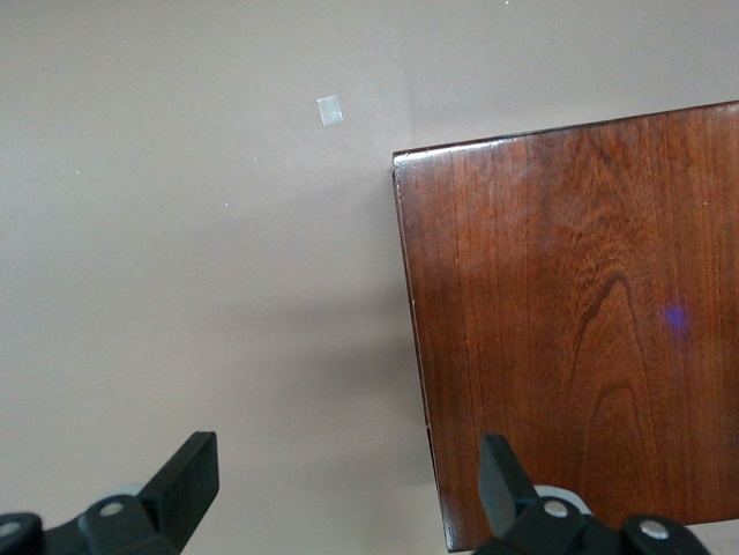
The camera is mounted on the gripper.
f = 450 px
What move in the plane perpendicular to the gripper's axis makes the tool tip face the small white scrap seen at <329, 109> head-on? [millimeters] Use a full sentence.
The planar move that aligns the end effector with the small white scrap seen at <329, 109> is 41mm left and 231mm up.

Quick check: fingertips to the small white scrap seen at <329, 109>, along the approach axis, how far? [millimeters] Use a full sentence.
The small white scrap seen at <329, 109> lies ahead of the gripper tips, along the gripper axis, by 374mm.

